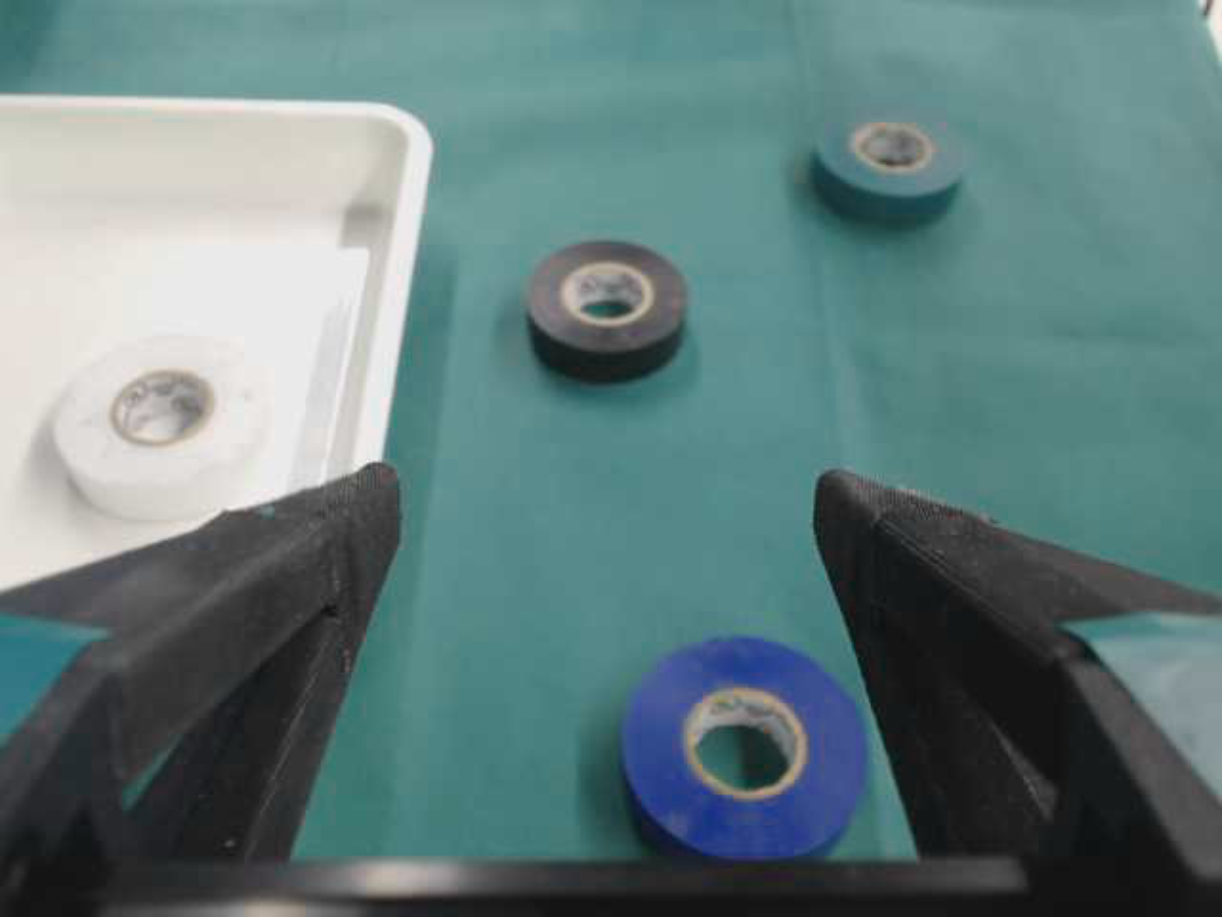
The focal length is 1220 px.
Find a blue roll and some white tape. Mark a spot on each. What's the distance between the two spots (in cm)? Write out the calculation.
Blue roll: at (753, 682), depth ≈ 38.3 cm
White tape: at (163, 421), depth ≈ 45.2 cm
Offset across the image ≈ 22.7 cm
Depth offset = 45.2 - 38.3 = 6.9 cm
Total distance = sqrt(offset across the image^2 + depth offset^2) = sqrt(22.7^2 + 6.9^2) = 23.7 cm
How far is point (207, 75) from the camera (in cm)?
62.4
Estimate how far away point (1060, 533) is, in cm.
44.6
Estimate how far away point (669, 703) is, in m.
0.38
